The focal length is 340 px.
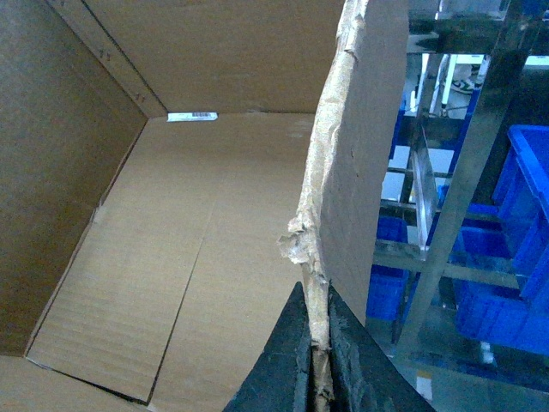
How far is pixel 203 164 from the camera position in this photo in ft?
1.223

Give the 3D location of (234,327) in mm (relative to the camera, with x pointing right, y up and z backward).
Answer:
(-37, -93, -277)

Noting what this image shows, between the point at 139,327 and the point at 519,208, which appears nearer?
the point at 139,327

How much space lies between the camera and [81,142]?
1.156 feet

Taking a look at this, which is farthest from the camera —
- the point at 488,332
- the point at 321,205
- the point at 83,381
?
the point at 488,332

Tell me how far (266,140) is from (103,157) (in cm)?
17.9

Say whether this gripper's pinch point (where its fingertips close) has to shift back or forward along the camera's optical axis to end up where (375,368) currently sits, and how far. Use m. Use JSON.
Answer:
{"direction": "back", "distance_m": 0.035}

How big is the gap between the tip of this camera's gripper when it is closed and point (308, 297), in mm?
17

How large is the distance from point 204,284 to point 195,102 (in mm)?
213

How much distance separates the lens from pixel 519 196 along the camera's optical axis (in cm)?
64.9

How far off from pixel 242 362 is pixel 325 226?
206mm

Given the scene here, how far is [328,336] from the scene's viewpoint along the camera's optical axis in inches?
3.02

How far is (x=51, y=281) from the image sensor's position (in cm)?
32.9

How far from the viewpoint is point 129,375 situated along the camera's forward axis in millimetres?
276

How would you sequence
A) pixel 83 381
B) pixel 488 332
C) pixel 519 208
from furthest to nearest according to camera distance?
pixel 488 332 > pixel 519 208 > pixel 83 381

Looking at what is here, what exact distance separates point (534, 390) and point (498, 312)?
0.596 ft

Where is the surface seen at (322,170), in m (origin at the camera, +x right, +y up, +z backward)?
(0.012, 0.011, -0.096)

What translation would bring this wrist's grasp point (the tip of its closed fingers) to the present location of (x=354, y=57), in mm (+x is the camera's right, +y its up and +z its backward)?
(16, 74, -14)

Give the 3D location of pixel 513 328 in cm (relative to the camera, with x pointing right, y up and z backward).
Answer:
(58.1, -29.3, -85.7)

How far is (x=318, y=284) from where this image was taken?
85 millimetres

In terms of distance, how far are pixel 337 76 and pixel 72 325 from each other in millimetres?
323

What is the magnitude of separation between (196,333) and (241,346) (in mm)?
41

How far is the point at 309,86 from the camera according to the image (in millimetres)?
331

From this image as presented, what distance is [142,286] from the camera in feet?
1.037

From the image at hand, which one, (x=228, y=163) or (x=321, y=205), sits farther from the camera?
(x=228, y=163)

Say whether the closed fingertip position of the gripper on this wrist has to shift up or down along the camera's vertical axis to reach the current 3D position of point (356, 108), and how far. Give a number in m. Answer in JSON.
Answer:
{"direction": "up", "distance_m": 0.059}
